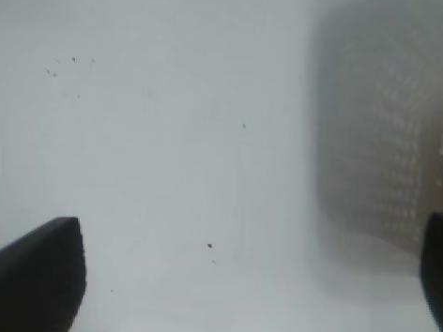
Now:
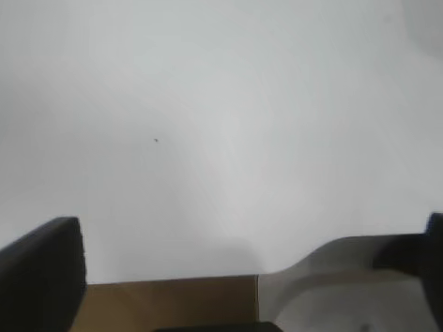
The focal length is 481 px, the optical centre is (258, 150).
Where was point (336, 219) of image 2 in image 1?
out of view
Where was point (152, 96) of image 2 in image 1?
out of view
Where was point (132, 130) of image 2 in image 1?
out of view
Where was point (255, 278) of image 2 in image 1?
out of view
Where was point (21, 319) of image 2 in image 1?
on the gripper
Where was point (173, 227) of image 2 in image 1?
out of view
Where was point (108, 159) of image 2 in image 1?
out of view
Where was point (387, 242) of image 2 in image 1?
out of view
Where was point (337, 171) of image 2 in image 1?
out of view
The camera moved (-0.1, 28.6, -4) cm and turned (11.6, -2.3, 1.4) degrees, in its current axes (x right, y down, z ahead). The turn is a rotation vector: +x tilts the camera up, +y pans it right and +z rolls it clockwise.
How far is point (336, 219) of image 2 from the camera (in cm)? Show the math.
In image 1: out of view, so can't triangulate
Depth by eye ~ 35.1 cm
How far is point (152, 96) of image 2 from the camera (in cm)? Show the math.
In image 1: out of view, so can't triangulate
Depth by eye ~ 33.2 cm
